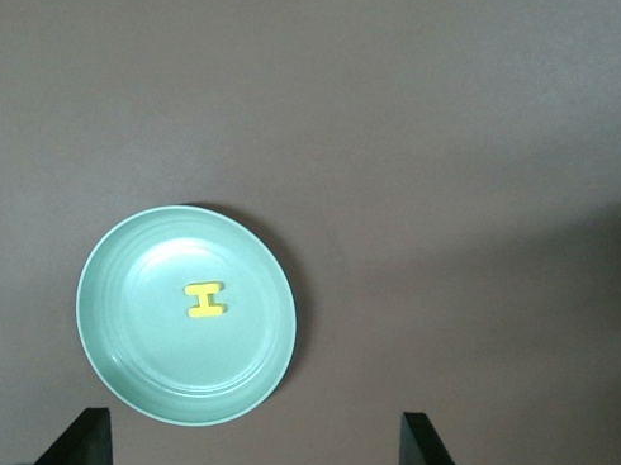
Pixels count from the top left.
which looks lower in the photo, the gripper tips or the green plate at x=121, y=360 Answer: the gripper tips
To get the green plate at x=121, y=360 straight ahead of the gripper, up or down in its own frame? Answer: down
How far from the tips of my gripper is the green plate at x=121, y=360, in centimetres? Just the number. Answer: 33.1
